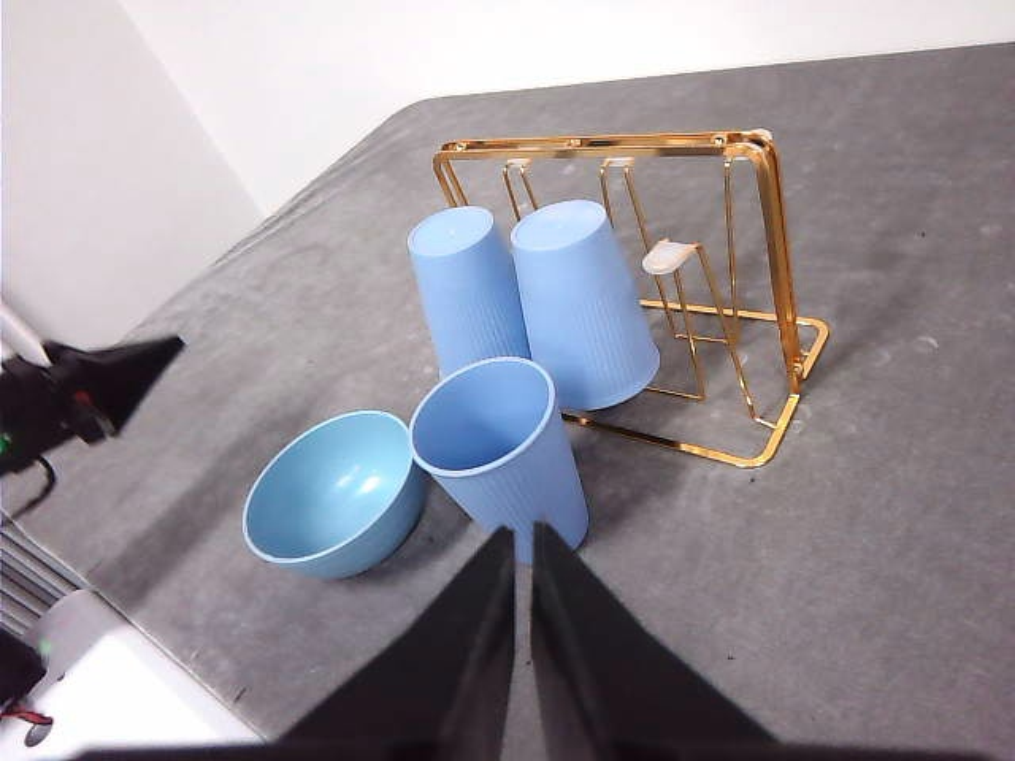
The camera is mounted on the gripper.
Query: Which way must the cup move to reach the bowl seen at (333, 506), left or right?
[A] left [B] right
Result: A
Query: Is the 13 cm finger gap too small to fit the cup?
[A] Yes [B] No
Result: B
